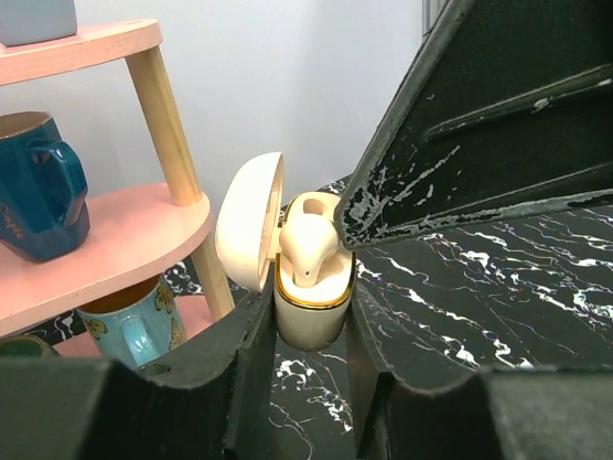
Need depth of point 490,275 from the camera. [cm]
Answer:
The depth is 57.3 cm.
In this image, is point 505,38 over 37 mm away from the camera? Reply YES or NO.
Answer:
YES.
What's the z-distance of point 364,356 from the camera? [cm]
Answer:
The camera is 9.1 cm from point 364,356.
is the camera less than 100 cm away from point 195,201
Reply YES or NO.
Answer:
YES.
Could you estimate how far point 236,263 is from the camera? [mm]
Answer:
109 mm, roughly.
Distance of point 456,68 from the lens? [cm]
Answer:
It's about 9.4 cm away.
